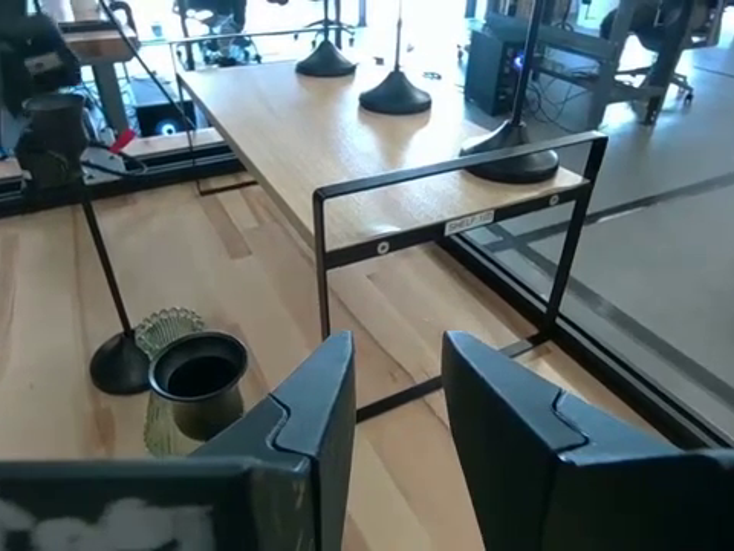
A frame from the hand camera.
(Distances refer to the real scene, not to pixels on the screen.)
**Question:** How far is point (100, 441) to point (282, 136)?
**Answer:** approx. 26 centimetres

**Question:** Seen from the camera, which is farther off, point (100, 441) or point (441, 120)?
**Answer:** point (441, 120)

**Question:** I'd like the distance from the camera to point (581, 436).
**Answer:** approx. 6 centimetres

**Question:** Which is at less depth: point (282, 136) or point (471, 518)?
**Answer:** point (471, 518)

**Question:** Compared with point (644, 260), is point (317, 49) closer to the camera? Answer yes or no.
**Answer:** yes

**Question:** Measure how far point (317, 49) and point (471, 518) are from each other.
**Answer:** approx. 48 centimetres

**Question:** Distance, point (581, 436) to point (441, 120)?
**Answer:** approx. 40 centimetres

